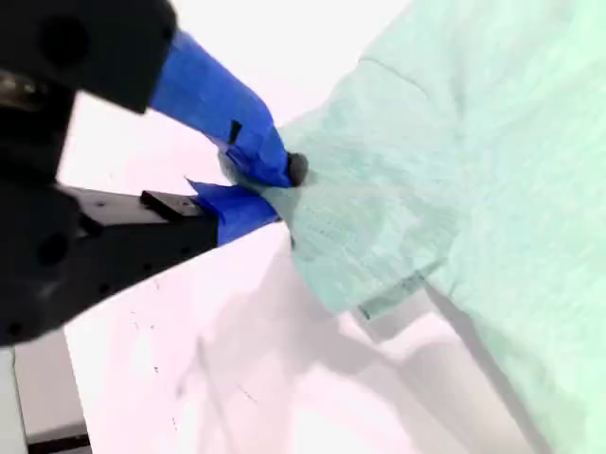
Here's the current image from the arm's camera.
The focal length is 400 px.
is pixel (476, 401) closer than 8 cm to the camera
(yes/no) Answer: no
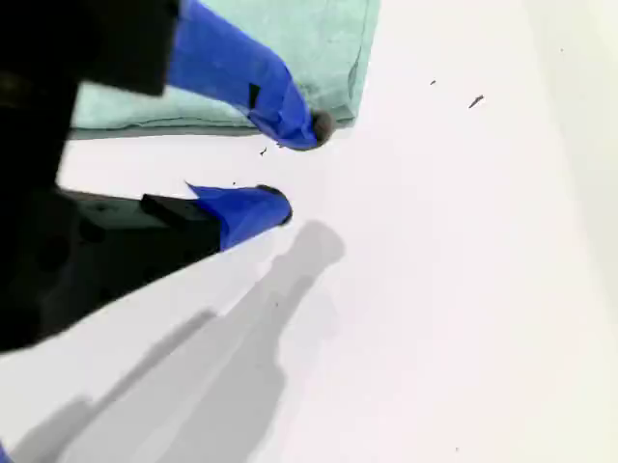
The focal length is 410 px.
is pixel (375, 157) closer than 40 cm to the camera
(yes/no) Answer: yes
